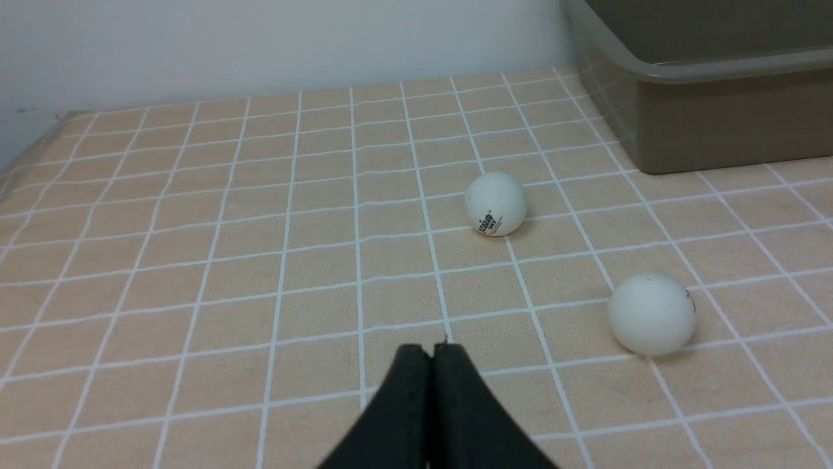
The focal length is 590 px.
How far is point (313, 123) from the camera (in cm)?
51.7
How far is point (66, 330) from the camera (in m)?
0.340
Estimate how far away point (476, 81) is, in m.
0.556
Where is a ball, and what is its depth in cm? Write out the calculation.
Location: (496, 194)
Edge pixels: (481, 175), (510, 232)
Apparent size = √((510 - 481)² + (232 - 175)²) = 64 px
True size ≈ 3.9 cm
Distance from the camera = focal length × true size / apparent size = 590 × 3.9 / 64 = 36.0 cm
